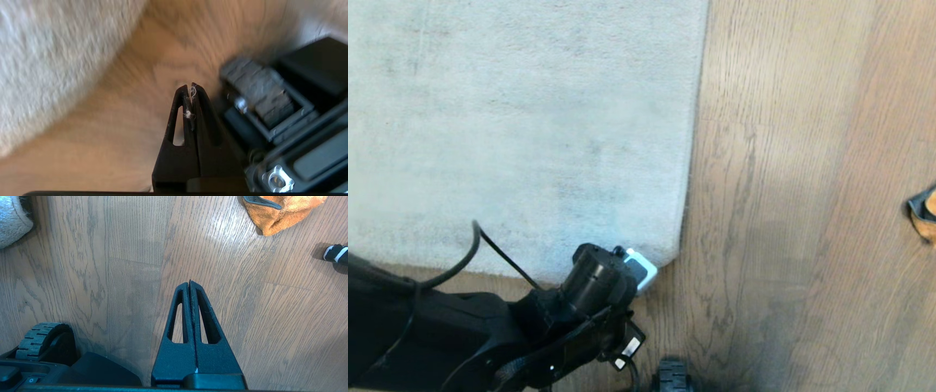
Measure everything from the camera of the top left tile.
Input: Could you estimate how far the spot at <23, 186> is from the camera, in mm? Tell me briefly.
Output: It's about 304 mm away.
Input: In this image, is the spot at <13, 172> over 400 mm away from the camera? (yes/no)
Output: no
Input: Determine the distance from the spot at <13, 172> to the spot at <23, 186>. Report lengths in mm. Tell me briefly.
Output: roughly 49 mm
Input: What is the distance between the camera and the spot at <16, 181>, in mm? Tell me briefly.
Output: Roughly 289 mm from the viewpoint.
